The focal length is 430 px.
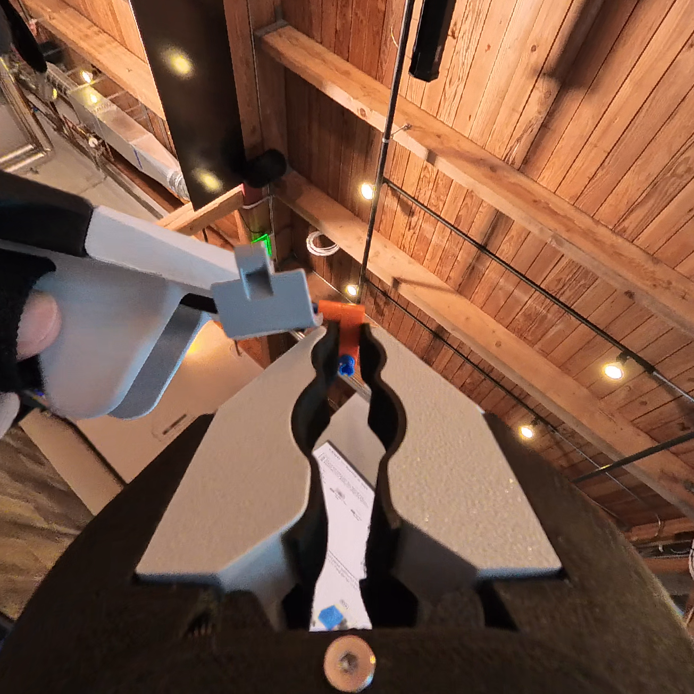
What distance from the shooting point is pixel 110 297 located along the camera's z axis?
0.418 feet

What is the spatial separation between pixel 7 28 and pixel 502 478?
23.4cm

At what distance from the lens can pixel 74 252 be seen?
0.116m

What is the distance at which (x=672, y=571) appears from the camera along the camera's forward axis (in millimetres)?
3068

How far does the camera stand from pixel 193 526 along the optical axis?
0.230 ft

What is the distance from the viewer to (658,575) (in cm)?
321.6

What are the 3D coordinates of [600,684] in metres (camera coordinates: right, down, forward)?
(0.029, 0.038, 0.046)

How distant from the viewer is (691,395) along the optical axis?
2720 millimetres

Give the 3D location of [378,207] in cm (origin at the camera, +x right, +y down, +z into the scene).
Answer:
(28.3, -118.7, 374.8)

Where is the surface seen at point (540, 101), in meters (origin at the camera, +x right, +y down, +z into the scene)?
(1.031, -1.294, 2.312)

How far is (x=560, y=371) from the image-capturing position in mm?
3353

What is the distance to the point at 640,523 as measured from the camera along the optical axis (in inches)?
151.60

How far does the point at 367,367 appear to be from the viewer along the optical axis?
0.124 meters
